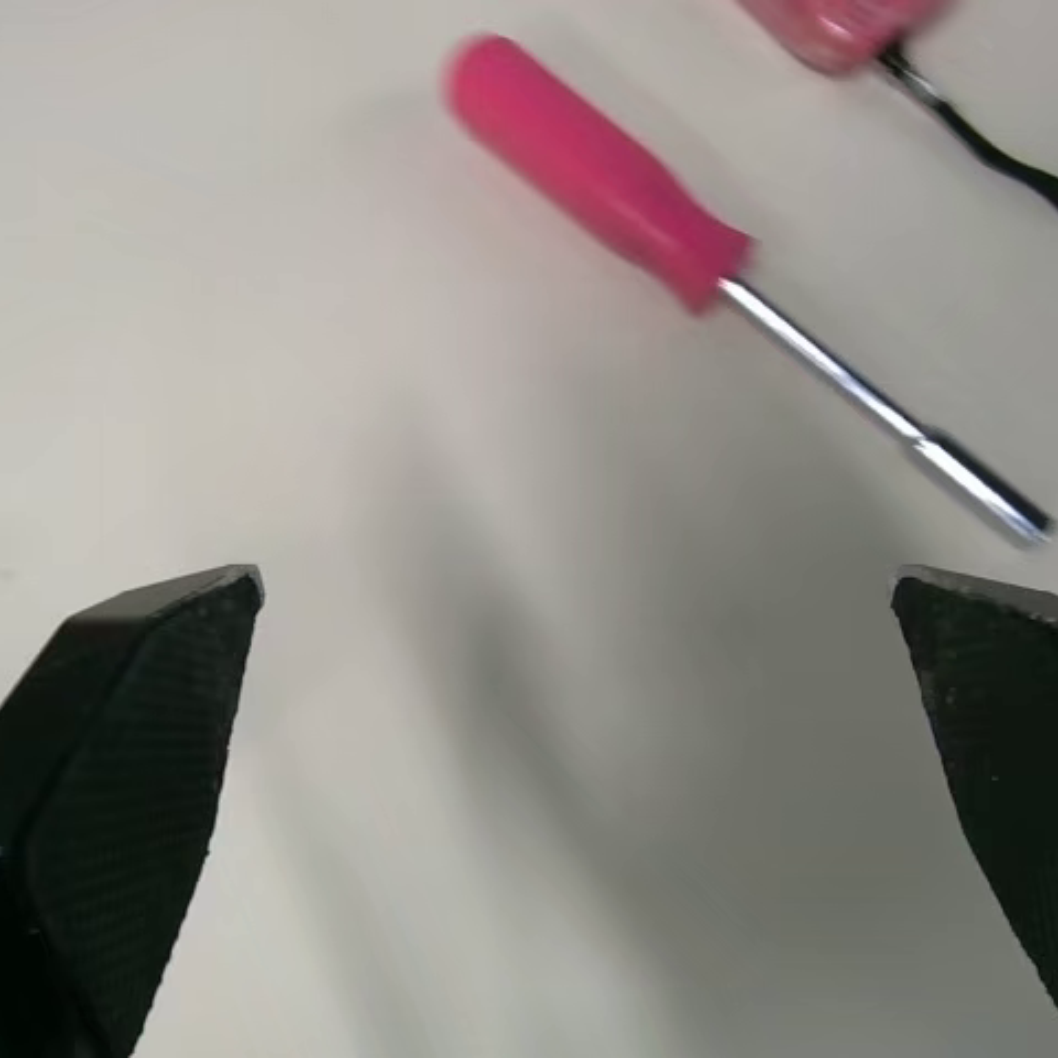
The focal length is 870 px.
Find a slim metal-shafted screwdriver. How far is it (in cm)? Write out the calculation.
Pixel: (521, 111)
Edges: (457, 57), (1043, 542)
Apparent size = √((1043 − 457)² + (542 − 57)²) = 761 px
Physical size ≈ 16.9 cm
Depth = focal length × physical size ÷ apparent size = 870 × 16.9 ÷ 761 = 19.3 cm
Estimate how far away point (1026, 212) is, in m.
0.207
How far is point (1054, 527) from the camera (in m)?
0.185
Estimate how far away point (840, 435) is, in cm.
19.0
